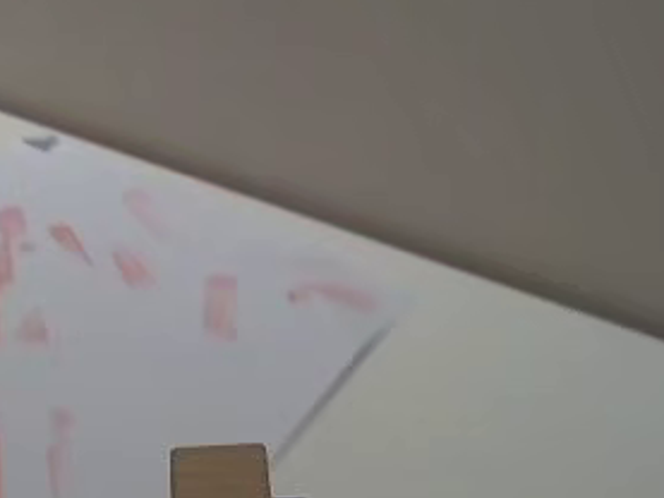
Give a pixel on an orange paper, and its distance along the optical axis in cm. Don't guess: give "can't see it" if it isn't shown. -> can't see it
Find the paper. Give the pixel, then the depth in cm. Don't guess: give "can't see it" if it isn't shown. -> <34, 410>, 32cm
